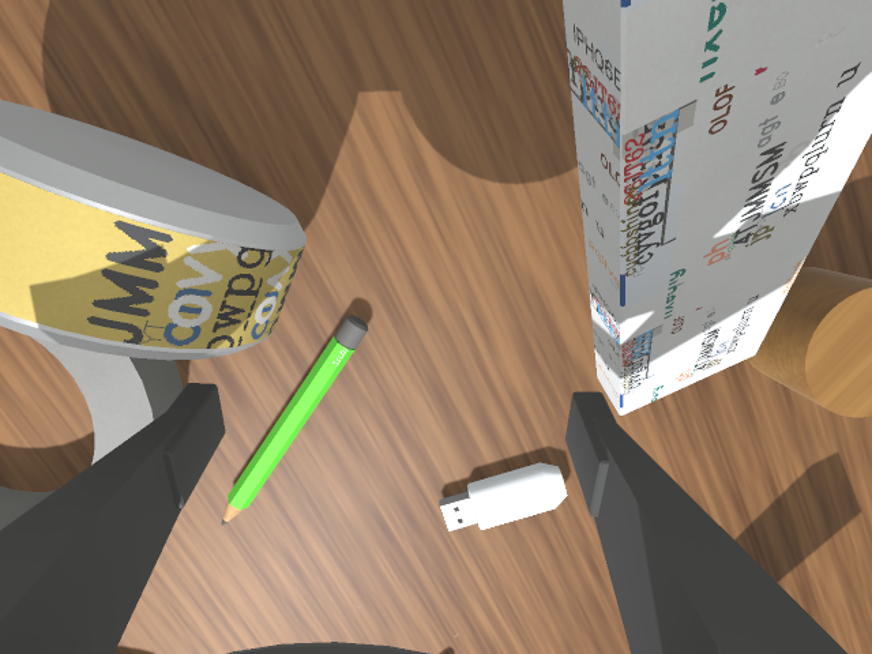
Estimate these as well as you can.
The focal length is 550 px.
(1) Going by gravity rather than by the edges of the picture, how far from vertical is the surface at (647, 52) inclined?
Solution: 47°
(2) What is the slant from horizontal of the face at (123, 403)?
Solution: 0°
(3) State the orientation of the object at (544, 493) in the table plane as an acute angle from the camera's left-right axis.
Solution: 17°
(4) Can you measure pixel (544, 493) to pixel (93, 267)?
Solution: 0.163 metres
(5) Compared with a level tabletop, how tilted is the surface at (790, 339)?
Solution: 90°
